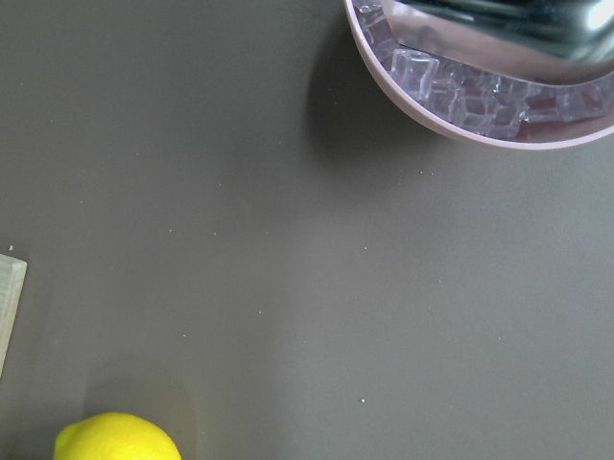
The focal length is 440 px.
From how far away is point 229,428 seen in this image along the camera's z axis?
333 mm

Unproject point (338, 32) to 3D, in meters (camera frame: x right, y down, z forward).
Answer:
(0.022, -0.146, 0.329)

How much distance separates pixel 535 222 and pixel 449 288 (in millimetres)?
82

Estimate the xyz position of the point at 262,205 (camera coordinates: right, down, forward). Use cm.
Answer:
(-3.4, -1.7, 33.0)

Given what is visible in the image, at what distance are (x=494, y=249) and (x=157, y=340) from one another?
261 mm

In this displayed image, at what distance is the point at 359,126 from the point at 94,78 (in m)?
0.20

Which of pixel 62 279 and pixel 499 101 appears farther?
pixel 62 279

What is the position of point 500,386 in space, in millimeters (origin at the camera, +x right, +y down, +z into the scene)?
(145, 119, 334)

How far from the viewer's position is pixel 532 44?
9.27 inches

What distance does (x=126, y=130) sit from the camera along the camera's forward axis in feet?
1.08

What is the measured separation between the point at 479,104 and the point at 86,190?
28.0 centimetres

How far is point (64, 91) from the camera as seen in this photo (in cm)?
32.8

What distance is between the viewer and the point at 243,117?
12.96 inches

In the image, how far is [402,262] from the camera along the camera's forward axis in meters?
0.33

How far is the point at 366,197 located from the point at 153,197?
15.9cm

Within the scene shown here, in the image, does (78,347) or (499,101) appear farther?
(78,347)

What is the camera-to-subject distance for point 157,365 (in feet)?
1.09

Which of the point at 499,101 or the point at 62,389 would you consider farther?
the point at 62,389

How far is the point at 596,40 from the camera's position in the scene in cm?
22.9

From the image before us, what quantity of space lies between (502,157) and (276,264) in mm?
186

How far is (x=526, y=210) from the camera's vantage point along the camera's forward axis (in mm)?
332
